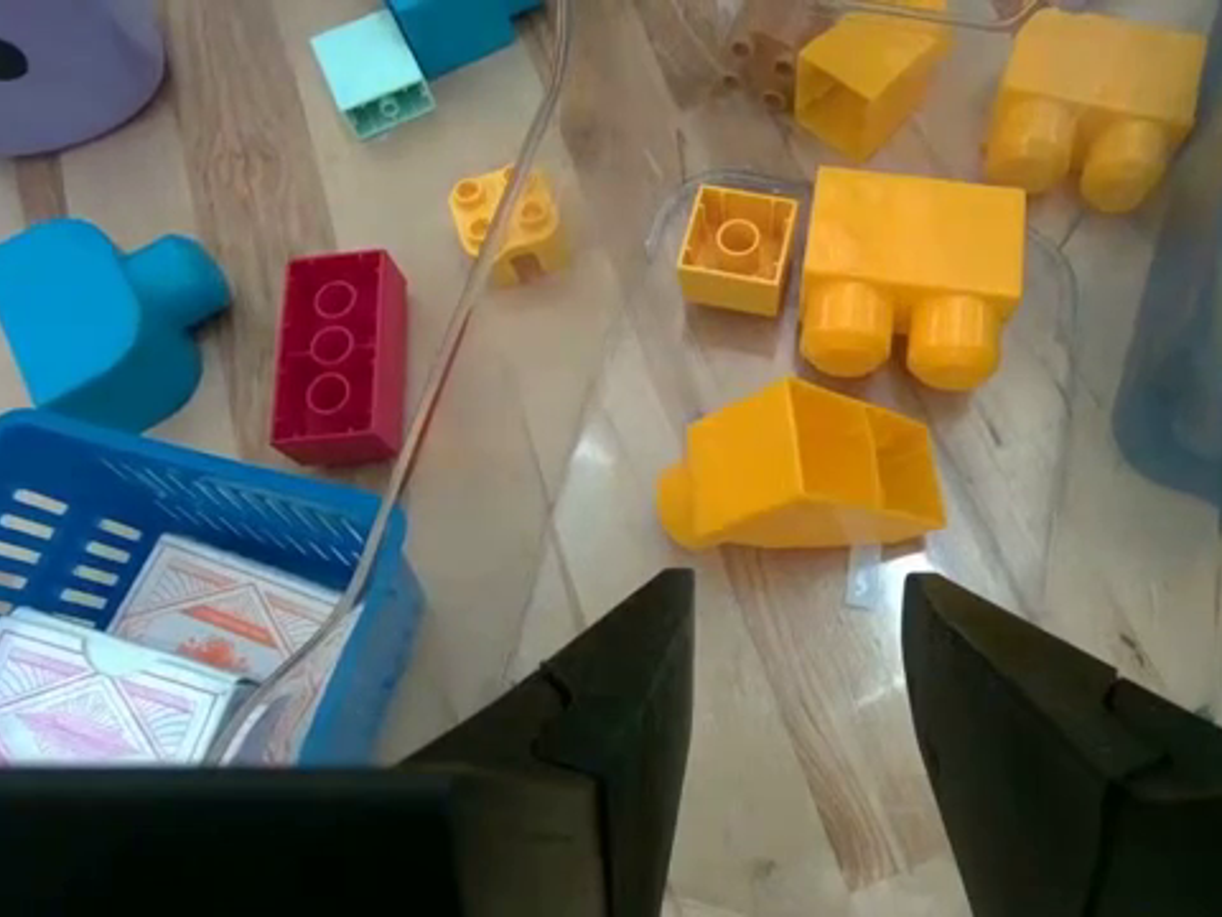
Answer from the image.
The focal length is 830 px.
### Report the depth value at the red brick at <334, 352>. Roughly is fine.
~26 cm

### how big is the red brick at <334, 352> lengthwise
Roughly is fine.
~7 cm

